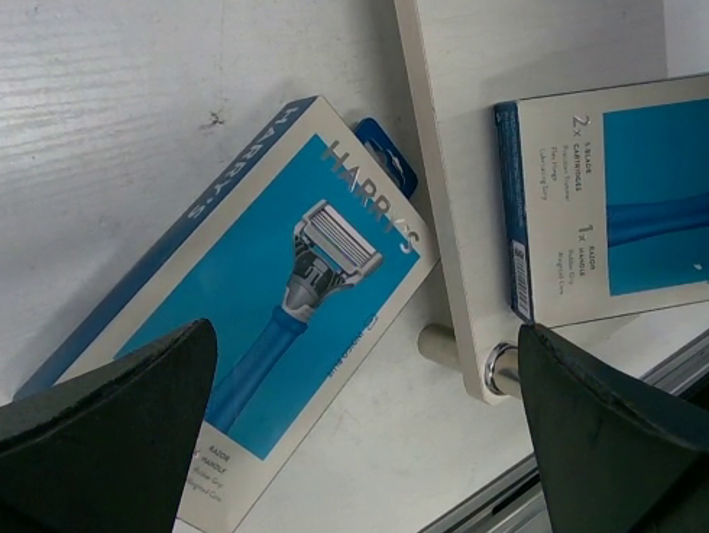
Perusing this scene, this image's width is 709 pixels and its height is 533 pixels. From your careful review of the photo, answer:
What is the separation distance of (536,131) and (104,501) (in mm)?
233

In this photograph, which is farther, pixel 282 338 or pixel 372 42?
pixel 372 42

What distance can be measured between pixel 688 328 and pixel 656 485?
0.55 meters

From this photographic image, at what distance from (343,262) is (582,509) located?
19.8cm

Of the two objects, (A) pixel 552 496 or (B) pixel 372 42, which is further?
(B) pixel 372 42

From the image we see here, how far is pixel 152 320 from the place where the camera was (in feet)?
0.80

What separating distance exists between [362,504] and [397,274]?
15.5 cm

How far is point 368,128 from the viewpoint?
0.30 meters

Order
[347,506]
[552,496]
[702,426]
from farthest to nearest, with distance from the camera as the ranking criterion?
[347,506] → [552,496] → [702,426]

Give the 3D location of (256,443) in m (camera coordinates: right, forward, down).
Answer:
(-0.047, 0.276, 0.085)

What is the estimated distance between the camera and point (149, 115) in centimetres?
26.3

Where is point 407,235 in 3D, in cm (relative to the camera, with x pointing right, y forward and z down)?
(2.8, 30.4, -1.7)

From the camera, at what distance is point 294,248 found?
272 millimetres

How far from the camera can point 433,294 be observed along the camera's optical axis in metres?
0.36

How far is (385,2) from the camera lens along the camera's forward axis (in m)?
0.32

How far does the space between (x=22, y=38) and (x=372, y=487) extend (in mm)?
299

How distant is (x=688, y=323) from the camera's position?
0.53m

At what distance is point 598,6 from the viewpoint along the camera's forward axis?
1.035ft

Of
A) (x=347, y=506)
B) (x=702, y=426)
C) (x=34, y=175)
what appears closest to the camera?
(x=702, y=426)

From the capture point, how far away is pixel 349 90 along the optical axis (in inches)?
12.33

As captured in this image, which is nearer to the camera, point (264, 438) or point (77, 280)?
point (77, 280)

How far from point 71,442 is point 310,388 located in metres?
0.21

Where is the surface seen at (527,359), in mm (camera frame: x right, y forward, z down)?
(43, 139, 23)
